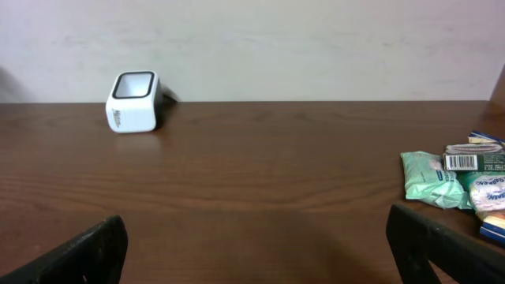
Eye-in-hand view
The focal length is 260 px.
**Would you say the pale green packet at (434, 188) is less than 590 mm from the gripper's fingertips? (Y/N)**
Y

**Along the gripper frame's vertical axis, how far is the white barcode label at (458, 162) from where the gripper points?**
down: 9 cm

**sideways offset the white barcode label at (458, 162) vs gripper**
right: 27 cm

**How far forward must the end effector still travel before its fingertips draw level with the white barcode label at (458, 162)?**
22 cm

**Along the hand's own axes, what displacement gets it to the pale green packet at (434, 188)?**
right: 23 cm, down: 11 cm, forward: 19 cm

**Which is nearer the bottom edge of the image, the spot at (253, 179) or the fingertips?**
the fingertips

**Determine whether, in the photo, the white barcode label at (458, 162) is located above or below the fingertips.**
above

